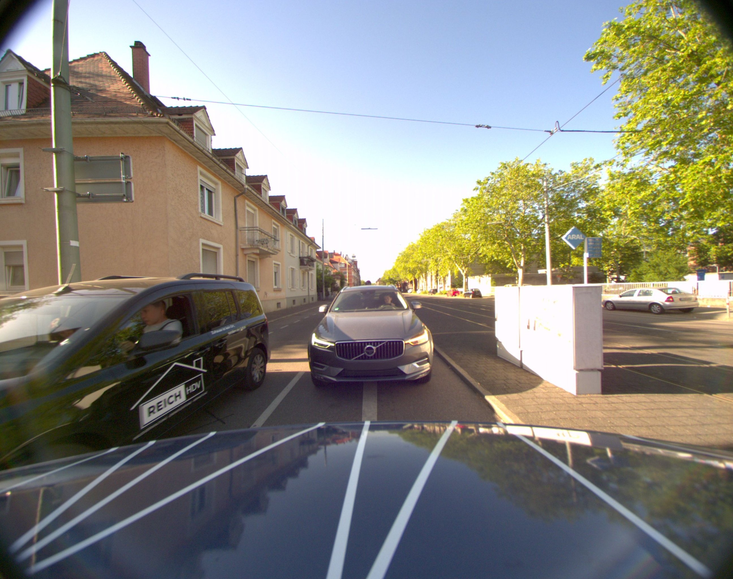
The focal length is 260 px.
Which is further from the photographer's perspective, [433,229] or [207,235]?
[433,229]

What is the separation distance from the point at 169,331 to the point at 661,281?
31.8m

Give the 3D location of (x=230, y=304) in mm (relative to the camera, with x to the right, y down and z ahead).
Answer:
(-2018, 172, 3764)

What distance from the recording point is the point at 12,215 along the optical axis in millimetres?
9213

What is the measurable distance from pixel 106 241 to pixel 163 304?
9.89 m

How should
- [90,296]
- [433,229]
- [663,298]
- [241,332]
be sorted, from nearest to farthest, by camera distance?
[90,296] → [241,332] → [663,298] → [433,229]

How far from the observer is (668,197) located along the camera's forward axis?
1241 cm

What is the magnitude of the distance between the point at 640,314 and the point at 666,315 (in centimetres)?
101

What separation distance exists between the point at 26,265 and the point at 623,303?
93.4 feet

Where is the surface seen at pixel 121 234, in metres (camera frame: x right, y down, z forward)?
(-8.79, -2.06, 9.19)

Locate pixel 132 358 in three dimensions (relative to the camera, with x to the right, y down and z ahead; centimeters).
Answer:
(-197, 55, 215)

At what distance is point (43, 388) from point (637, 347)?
31.6 ft

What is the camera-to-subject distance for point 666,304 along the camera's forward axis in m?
13.3

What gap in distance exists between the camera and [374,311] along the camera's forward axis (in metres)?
6.83

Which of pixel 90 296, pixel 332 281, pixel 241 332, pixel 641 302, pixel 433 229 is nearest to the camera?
pixel 90 296

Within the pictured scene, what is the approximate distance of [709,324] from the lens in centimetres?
1047

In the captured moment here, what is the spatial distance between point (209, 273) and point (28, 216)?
5.80 m

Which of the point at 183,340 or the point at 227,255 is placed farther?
the point at 227,255

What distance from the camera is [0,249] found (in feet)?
30.3

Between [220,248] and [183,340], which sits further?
[220,248]

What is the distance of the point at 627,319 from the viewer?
11674 millimetres

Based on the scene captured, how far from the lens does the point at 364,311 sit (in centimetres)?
686

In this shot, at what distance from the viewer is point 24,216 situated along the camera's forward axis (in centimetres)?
918
